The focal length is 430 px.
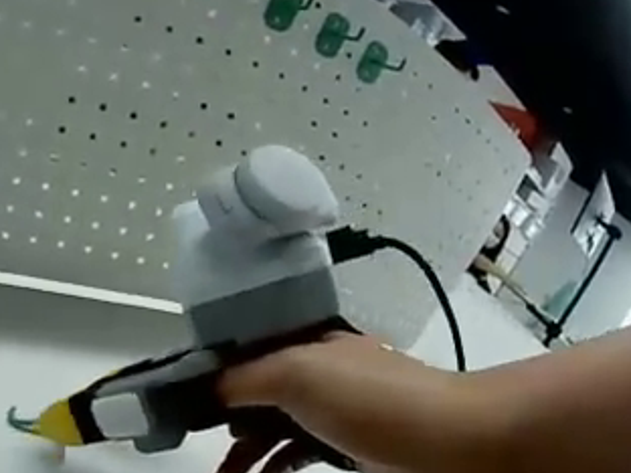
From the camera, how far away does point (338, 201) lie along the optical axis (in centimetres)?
46.0

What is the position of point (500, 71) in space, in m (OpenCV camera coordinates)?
(1.914, -1.721, 3.805)

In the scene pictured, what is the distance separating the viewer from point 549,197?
4414 millimetres

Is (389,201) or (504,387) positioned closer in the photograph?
(504,387)

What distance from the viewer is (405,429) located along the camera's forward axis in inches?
5.63

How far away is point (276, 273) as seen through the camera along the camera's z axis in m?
0.165

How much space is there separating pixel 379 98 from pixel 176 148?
0.204 m

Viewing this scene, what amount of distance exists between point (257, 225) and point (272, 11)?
0.253 metres

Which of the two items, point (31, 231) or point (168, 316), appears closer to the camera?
point (31, 231)

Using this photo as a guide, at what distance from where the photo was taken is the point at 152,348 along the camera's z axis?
0.348 meters

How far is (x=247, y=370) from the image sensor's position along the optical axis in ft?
0.530

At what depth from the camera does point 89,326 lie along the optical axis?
1.075 feet

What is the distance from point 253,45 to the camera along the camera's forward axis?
13.24 inches

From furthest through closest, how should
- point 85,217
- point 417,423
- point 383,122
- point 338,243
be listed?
point 383,122 > point 85,217 > point 338,243 > point 417,423

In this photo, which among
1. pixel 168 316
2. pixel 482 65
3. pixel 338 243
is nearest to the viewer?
pixel 338 243

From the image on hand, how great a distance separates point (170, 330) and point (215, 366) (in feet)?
0.804

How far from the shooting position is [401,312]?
0.600 metres

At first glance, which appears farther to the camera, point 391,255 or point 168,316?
point 391,255

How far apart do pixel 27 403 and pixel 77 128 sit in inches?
8.46

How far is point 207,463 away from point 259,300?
0.176m

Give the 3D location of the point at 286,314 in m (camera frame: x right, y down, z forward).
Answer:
(-0.011, 0.030, 0.165)

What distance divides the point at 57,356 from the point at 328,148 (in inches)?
12.15

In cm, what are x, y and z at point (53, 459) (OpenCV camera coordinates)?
(-15.5, 13.1, 19.6)
